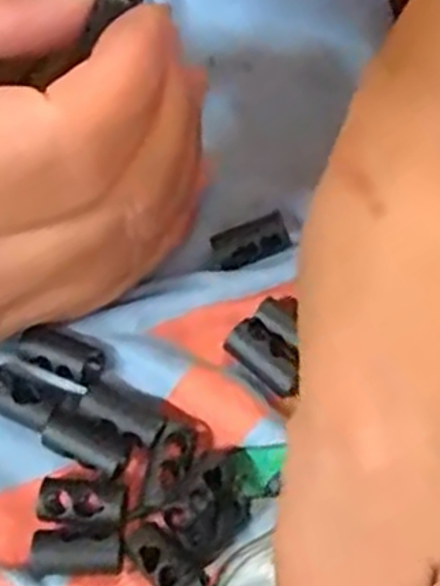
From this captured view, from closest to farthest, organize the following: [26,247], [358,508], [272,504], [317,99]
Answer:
[358,508] → [26,247] → [272,504] → [317,99]

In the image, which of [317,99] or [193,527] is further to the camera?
[317,99]

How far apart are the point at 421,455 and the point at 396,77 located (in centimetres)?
6.4

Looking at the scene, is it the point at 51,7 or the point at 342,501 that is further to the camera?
the point at 51,7

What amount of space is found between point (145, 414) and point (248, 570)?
0.124ft

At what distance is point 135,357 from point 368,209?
0.080m

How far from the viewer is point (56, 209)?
15.4 cm

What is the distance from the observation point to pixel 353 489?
0.391ft

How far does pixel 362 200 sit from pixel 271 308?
68 millimetres

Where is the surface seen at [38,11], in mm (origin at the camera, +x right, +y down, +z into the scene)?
(-35, -55, 170)

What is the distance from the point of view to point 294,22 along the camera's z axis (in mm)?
233

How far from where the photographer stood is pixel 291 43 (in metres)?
0.232

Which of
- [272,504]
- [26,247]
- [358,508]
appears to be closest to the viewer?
[358,508]

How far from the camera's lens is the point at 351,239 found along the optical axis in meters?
0.131

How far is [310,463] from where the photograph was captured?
0.125 meters

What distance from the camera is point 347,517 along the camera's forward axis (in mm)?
121

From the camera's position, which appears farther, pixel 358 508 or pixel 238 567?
pixel 238 567

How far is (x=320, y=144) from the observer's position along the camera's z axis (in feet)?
0.721

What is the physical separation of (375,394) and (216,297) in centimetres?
8.8

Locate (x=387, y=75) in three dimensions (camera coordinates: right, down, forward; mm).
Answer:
(28, -37, 145)

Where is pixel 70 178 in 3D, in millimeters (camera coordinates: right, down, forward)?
(-25, -20, 150)

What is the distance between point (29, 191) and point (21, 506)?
7.4cm

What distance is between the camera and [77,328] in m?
0.200
